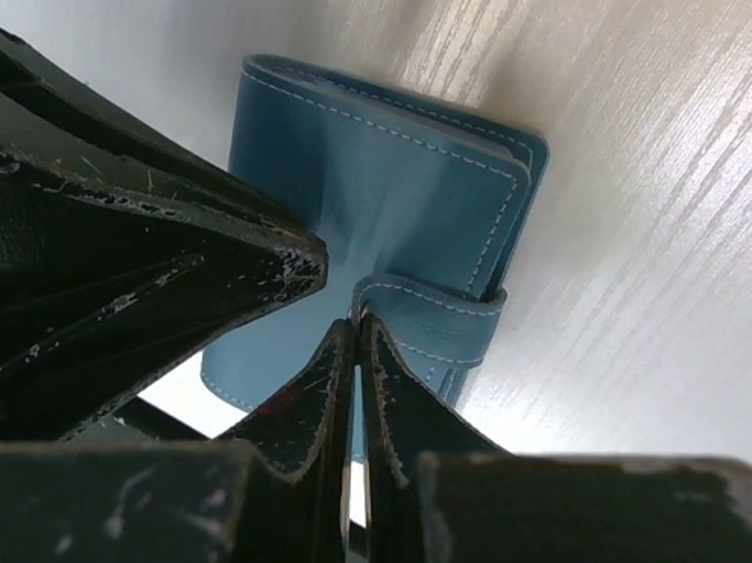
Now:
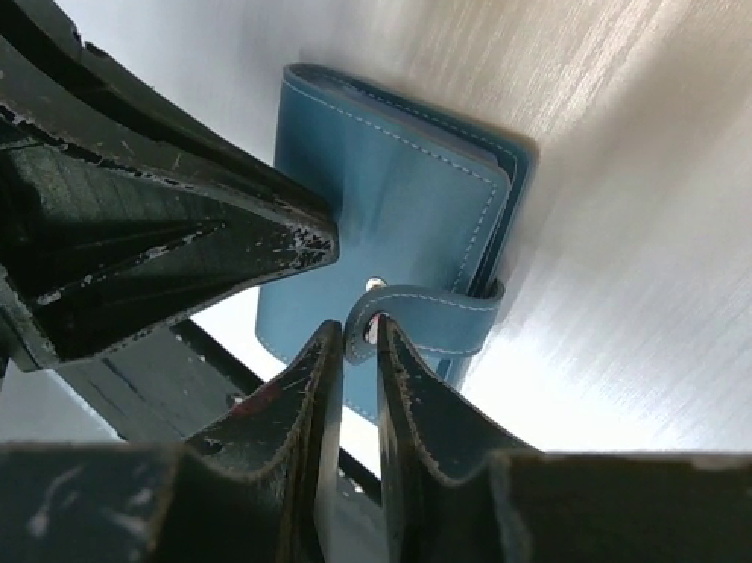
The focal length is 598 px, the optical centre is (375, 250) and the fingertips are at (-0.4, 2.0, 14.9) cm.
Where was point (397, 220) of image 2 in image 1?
[398, 229]
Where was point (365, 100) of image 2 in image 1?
[348, 94]
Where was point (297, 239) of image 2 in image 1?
[285, 266]
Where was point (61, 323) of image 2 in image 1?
out of view
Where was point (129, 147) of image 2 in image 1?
[93, 165]
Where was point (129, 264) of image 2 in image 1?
[89, 323]
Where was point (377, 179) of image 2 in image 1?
[372, 184]
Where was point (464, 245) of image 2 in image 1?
[478, 248]
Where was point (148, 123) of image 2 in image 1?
[100, 131]
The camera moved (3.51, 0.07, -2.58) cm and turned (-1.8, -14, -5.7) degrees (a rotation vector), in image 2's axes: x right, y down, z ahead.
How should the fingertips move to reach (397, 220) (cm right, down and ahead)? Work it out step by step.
Match in image 1: (398, 229)
Lens distortion: small
Corrected for the turn = (398, 229) rotated by (1.8, 14, 5.7) degrees = (552, 219)
Shift in x = 552 - 397 = 155 px
Pixels from centre = 552 - 375 = 177 px
Depth = (focal length * move right - pixels from centre * move ahead) / shift = (598 * 3.51 - 177 * (-2.58)) / 155 = (2098.98 - (-456.66)) / 155 = 2555.64 / 155 = 16.5 cm
Right of the camera = (x - centre x) * depth / focal length = (397 - 375) * 16.5 / 598 = 0.6 cm
Down from the camera = (y - centre y) * depth / focal length = (220 - 250) * 16.5 / 598 = -0.8 cm
Offset = (right, down, depth) - fingertips = (0.6, -0.8, 16.5) - (-0.4, 2.0, 14.9) = (1.0, -2.8, 1.6) cm
Between the fingers? no
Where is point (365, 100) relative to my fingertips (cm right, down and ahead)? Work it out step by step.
Match in image 1: (348, 94)
Lens distortion: small
Corrected for the turn = (348, 94) rotated by (1.8, 14, 5.7) degrees = (513, 75)
Shift in x = 513 - 365 = 148 px
Pixels from centre = 513 - 375 = 138 px
Depth = (focal length * move right - pixels from centre * move ahead) / shift = (598 * 3.51 - 138 * (-2.58)) / 148 = (2098.98 - (-356.04)) / 148 = 2455.02 / 148 = 16.6 cm
Right of the camera = (x - centre x) * depth / focal length = (365 - 375) * 16.6 / 598 = -0.3 cm
Down from the camera = (y - centre y) * depth / focal length = (100 - 250) * 16.6 / 598 = -4.2 cm
Offset = (right, down, depth) - fingertips = (-0.3, -4.2, 16.6) - (-0.4, 2.0, 14.9) = (0.1, -6.2, 1.7) cm
Between the fingers? no
